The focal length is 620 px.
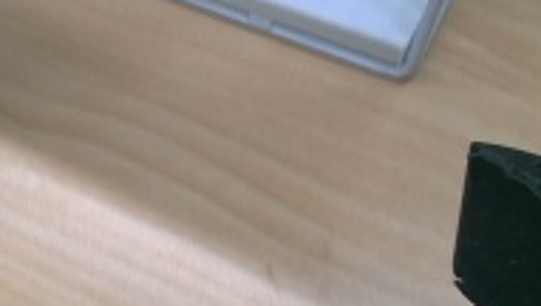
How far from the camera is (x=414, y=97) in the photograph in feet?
0.77

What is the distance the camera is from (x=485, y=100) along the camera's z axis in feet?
0.77

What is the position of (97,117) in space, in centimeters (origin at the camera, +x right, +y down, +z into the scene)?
(-6.1, -1.2, 20.9)

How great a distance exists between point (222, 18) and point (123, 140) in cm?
7.2

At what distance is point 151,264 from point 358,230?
6.4cm

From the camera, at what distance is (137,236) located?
0.599ft

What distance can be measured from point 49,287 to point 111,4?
0.13m

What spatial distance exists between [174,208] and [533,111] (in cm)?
13.4

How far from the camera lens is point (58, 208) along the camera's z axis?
0.606 ft

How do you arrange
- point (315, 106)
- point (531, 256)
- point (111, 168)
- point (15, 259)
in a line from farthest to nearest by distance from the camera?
point (315, 106) > point (111, 168) > point (15, 259) > point (531, 256)

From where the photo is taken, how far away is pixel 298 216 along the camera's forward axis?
195mm

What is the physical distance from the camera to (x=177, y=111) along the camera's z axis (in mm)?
215

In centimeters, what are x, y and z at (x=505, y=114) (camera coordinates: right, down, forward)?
(8.1, -1.4, 23.3)

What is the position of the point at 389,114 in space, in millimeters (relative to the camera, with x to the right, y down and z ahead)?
(41, -14, 226)

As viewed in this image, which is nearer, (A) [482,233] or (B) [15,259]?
(A) [482,233]

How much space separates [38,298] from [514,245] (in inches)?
5.02

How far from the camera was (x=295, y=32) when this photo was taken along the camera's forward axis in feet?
0.79

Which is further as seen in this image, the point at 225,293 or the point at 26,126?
the point at 26,126

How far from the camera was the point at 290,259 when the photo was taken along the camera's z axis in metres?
0.18

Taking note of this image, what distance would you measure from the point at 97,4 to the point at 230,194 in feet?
0.35

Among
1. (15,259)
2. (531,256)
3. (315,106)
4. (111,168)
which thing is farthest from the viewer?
(315,106)

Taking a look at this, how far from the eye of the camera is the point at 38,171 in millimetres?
192

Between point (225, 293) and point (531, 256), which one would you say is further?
point (225, 293)
